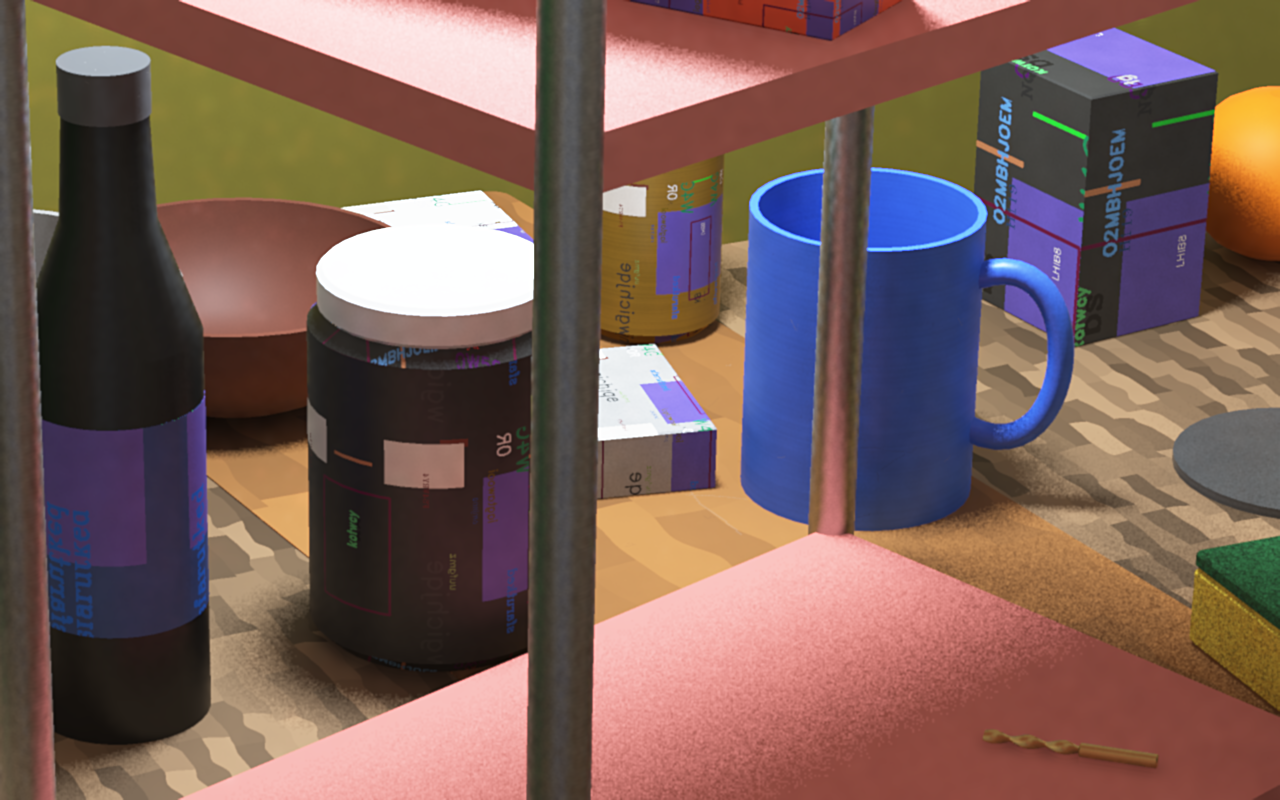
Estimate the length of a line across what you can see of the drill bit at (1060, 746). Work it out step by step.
Physical span ≈ 5.8 cm
Opposite edges: (984, 735), (1158, 761)
Apparent span = √((1158 - 984)² + (761 - 735)²) = 176 px
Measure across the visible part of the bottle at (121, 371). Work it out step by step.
Physical span ≈ 23.6 cm
Opposite edges: (109, 46), (136, 743)
Apparent span = √((136 - 109)² + (743 - 46)²) = 698 px
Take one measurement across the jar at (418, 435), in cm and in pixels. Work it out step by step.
Physical span ≈ 15.6 cm
Opposite edges: (415, 670), (421, 225)
Apparent span = √((421 - 415)² + (670 - 225)²) = 445 px
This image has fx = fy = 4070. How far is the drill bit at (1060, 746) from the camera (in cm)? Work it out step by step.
Depth = focal length · physical span / apparent span = 4070 · 5.8 / 176 = 134.1 cm
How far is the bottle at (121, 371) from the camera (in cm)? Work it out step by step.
Depth = focal length · physical span / apparent span = 4070 · 23.6 / 698 = 137.6 cm
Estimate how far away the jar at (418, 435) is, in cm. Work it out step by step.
Depth = focal length · physical span / apparent span = 4070 · 15.6 / 445 = 142.7 cm
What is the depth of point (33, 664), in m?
1.224
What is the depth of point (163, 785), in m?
1.340
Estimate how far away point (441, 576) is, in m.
1.397
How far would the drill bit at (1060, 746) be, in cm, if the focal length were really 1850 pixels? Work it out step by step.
Depth = focal length · physical span / apparent span = 1850 · 5.8 / 176 = 61.0 cm
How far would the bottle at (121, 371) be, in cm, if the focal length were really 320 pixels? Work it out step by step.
Depth = focal length · physical span / apparent span = 320 · 23.6 / 698 = 10.8 cm
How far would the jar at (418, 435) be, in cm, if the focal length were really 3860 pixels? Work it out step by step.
Depth = focal length · physical span / apparent span = 3860 · 15.6 / 445 = 135.3 cm
